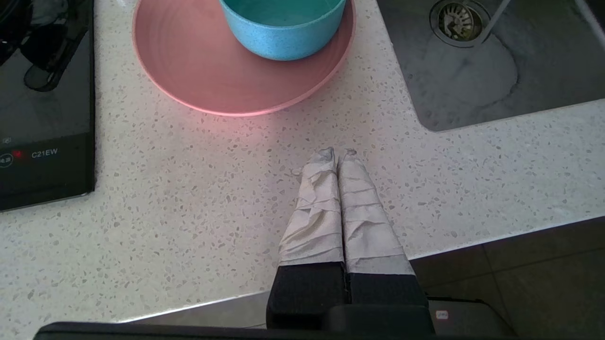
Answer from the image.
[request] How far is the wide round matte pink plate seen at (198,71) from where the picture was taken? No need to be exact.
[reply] 29 cm.
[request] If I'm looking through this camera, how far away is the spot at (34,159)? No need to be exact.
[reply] It's 27 cm away.
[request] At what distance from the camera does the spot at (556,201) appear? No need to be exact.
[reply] Around 27 cm.
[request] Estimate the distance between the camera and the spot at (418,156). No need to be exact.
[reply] Estimated at 28 cm.
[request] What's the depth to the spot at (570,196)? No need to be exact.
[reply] Around 27 cm.
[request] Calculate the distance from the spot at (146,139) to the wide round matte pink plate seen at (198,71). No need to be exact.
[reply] Close to 8 cm.
